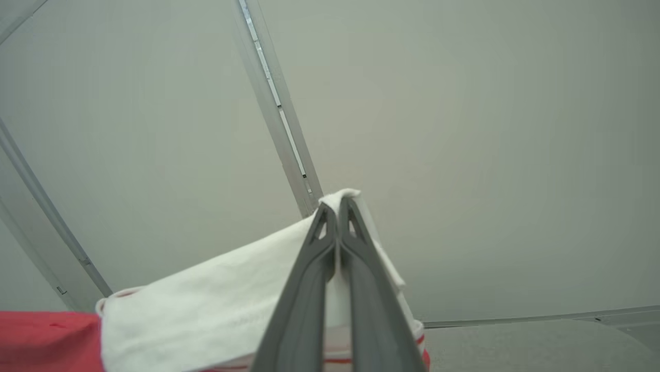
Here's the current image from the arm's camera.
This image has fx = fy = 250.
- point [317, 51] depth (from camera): 47.8 centimeters
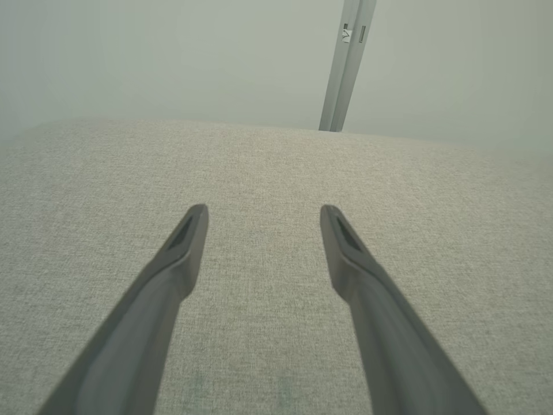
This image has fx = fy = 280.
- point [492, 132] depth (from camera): 83.1 centimeters
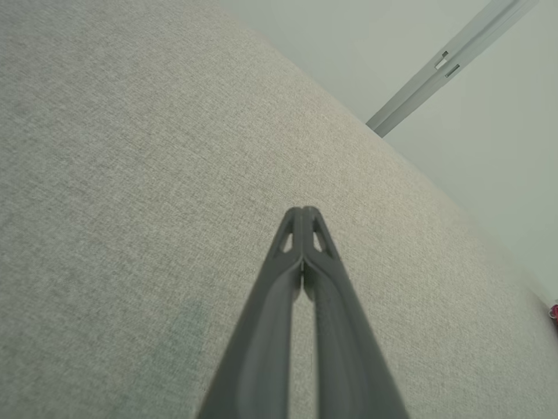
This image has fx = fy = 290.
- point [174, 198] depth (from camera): 16.2 centimeters
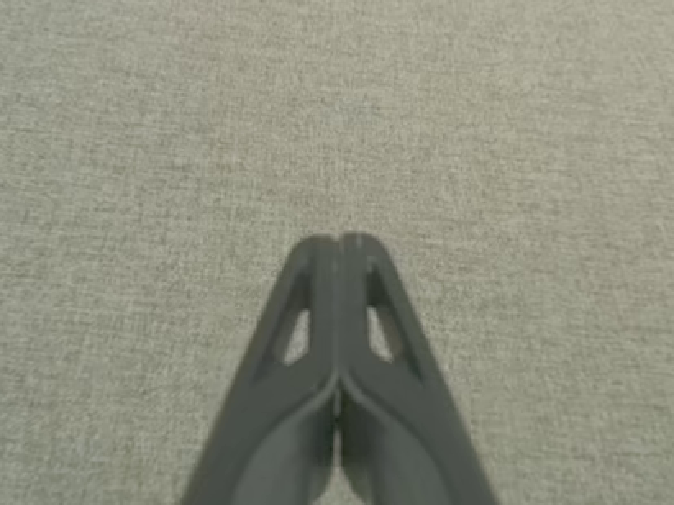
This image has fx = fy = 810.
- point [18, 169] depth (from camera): 19.2 centimeters
